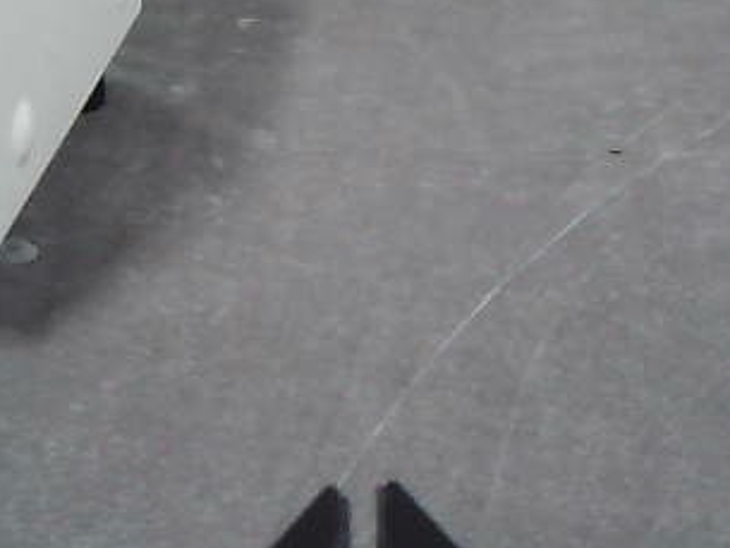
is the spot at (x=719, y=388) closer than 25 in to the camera yep
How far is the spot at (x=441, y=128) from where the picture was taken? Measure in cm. 46
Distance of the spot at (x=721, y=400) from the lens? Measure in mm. 327
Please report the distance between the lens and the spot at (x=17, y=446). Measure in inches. 11
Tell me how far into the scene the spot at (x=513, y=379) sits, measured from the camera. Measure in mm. 325
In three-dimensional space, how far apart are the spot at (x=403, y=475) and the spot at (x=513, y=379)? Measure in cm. 6
